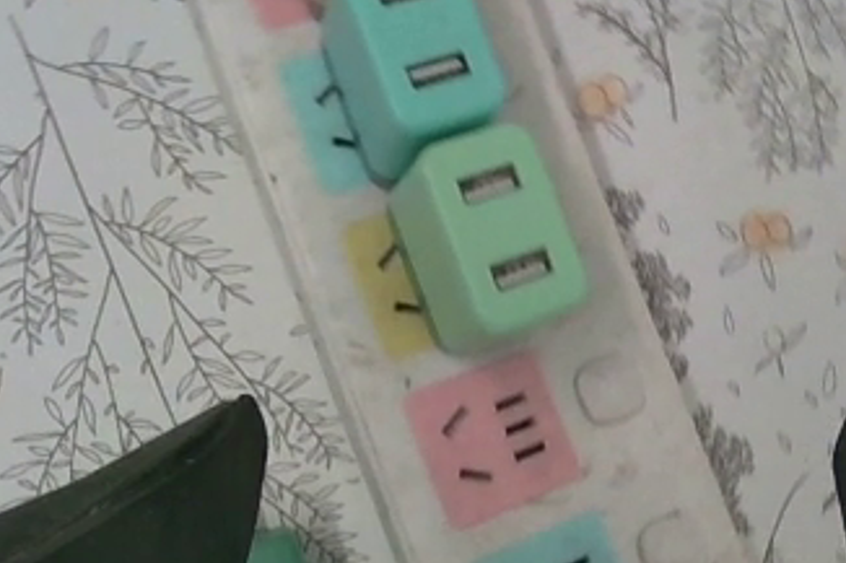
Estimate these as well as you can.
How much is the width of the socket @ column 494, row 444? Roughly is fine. 3 centimeters
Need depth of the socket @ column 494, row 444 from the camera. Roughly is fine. 24 centimeters
